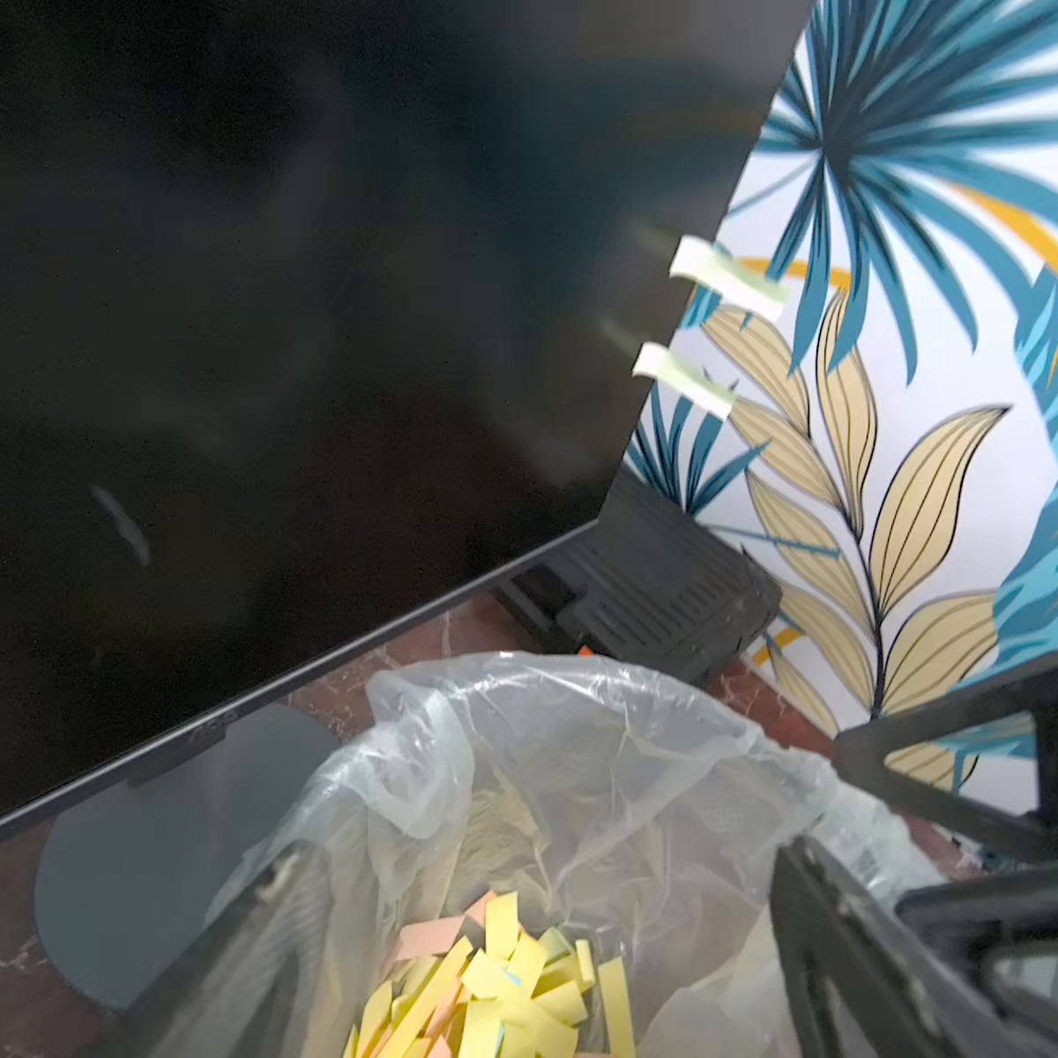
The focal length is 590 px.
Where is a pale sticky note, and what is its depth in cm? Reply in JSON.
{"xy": [700, 262], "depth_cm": 34.9}
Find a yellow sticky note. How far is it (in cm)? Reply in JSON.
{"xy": [612, 979], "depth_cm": 33.2}
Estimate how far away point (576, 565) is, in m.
0.618
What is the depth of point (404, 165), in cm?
19.9
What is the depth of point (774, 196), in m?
0.588
